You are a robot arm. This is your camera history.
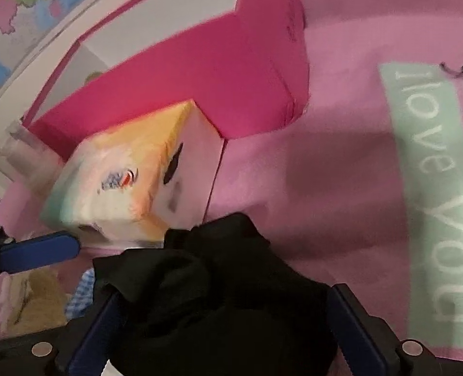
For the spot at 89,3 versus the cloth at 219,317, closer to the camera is the cloth at 219,317.
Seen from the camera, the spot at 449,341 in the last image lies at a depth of 9 centimeters.
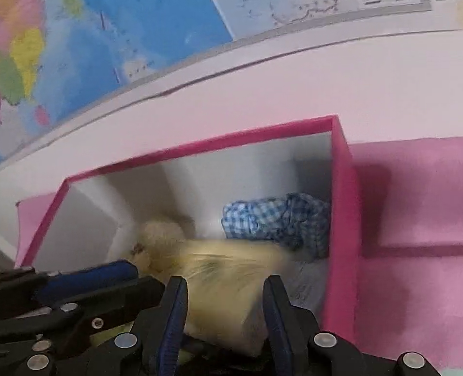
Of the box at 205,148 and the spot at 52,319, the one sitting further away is the box at 205,148.
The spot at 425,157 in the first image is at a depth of 14 centimeters.
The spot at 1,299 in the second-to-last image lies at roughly 28 centimeters from the camera.
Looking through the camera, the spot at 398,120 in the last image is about 19 centimeters away.
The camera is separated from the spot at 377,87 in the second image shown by 18 centimeters.
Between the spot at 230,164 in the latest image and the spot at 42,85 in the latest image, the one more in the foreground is the spot at 230,164 in the latest image.
